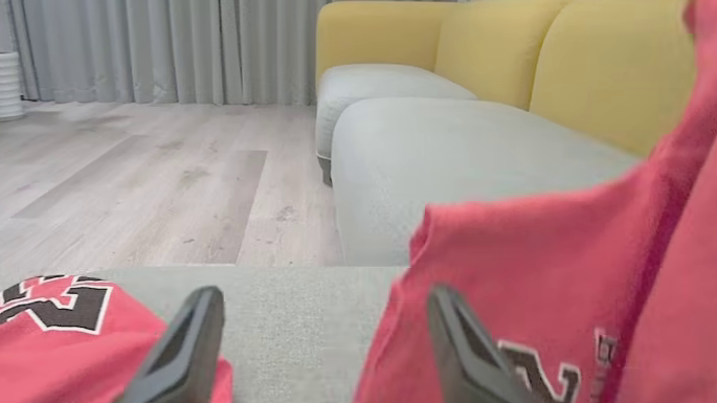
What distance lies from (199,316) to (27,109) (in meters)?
3.851

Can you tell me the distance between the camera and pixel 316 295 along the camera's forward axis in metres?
0.398

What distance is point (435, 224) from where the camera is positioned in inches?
5.52

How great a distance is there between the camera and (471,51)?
2.235 m

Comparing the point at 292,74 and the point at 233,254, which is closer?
the point at 233,254

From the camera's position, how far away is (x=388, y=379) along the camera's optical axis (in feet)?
0.470

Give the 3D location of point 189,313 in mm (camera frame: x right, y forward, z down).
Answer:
(-31, 92, 21)

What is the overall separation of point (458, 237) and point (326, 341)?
0.693 ft

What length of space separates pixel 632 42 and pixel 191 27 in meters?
3.043

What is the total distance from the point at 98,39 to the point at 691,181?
13.022ft

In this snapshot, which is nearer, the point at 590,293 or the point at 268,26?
the point at 590,293

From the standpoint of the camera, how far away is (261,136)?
2.718 meters

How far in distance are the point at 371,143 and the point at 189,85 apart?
2.916 metres

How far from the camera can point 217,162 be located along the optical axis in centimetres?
216.2

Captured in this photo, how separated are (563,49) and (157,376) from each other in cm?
160.4

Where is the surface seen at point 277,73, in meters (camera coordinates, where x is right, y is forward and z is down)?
(-0.572, 3.693, -0.893)

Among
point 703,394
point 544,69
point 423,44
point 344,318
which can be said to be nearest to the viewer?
point 703,394

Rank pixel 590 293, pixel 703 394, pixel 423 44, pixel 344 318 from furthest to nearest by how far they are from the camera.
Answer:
pixel 423 44
pixel 344 318
pixel 590 293
pixel 703 394

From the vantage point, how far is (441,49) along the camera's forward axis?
2.733 m

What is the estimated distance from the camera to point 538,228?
154 mm

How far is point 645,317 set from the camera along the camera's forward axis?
0.156 meters

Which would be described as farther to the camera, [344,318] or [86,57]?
[86,57]

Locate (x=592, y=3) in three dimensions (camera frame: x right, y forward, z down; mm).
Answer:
(611, 1431, -514)
